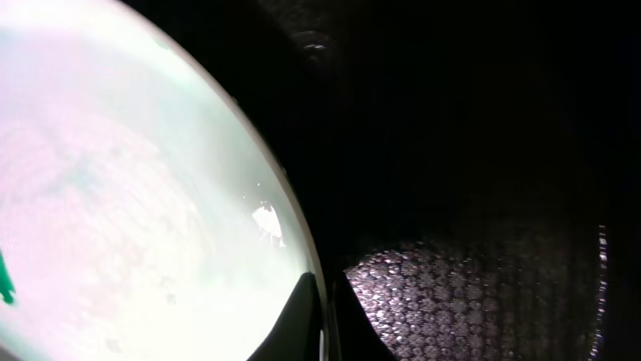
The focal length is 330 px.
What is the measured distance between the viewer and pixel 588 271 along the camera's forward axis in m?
0.09

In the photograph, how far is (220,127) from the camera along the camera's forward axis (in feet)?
0.33

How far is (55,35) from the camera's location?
0.332 ft

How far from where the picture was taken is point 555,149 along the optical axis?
8.2 centimetres

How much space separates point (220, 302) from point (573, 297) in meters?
0.11

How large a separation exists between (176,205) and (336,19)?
0.08 metres

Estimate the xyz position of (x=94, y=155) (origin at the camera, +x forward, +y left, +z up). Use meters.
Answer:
(0.113, 0.078, 0.008)

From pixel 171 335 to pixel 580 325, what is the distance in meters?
0.14

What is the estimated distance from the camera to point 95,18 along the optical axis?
0.319ft

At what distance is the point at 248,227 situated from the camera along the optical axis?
108 millimetres

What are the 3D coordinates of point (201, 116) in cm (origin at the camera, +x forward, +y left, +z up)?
(10.0, 3.6, 1.9)

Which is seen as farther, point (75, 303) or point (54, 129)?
point (75, 303)

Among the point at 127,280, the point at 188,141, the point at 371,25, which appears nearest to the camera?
the point at 371,25

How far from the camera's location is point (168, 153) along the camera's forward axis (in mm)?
107

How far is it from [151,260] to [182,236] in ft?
0.06

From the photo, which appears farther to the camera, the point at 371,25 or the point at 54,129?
the point at 54,129

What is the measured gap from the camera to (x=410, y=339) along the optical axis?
0.348 feet

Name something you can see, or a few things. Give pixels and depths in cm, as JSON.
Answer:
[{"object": "dark tray", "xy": [481, 150], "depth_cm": 8.6}, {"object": "plate", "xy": [130, 201], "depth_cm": 11.5}]
